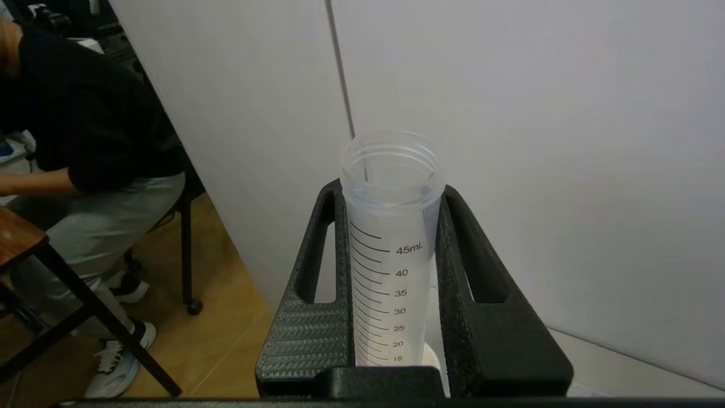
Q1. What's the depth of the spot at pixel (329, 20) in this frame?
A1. 35.3 cm.

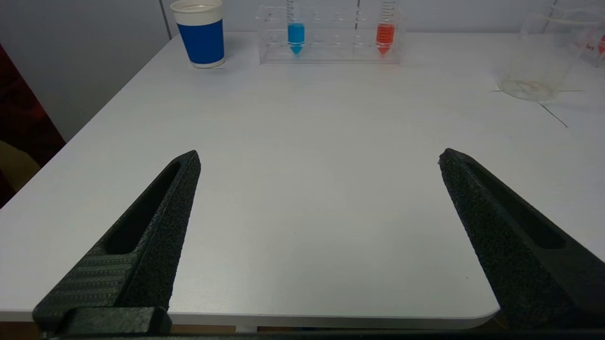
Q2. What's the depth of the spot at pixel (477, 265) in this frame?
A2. 23.0 cm.

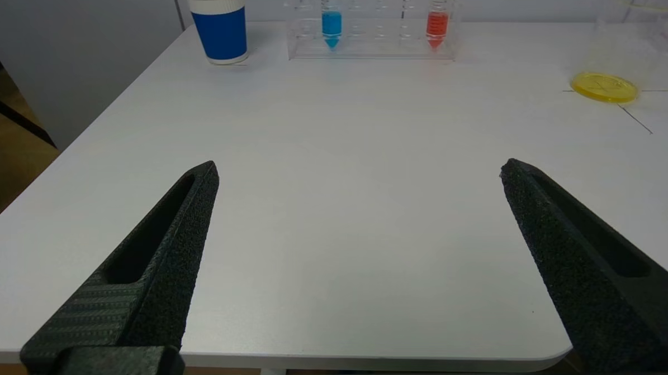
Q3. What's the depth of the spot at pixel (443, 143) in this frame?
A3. 35.9 cm.

